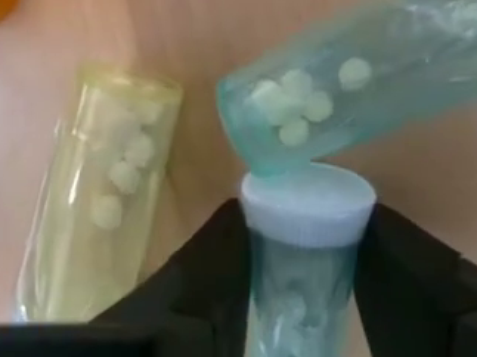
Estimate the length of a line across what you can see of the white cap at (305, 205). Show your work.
Real span ≈ 2.4 cm
Endpoints: (242, 205), (372, 205)
Span in pixels = 372 - 242 = 130 px
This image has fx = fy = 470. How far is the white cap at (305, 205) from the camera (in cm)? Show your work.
Depth = focal length · real span / span in pixels = 470 · 2.4 / 130 = 8.7 cm
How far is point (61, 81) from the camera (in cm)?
11.1
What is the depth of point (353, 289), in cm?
9.7
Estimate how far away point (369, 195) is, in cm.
9.1
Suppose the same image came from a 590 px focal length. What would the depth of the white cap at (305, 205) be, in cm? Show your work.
Depth = focal length · real span / span in pixels = 590 · 2.4 / 130 = 10.9 cm
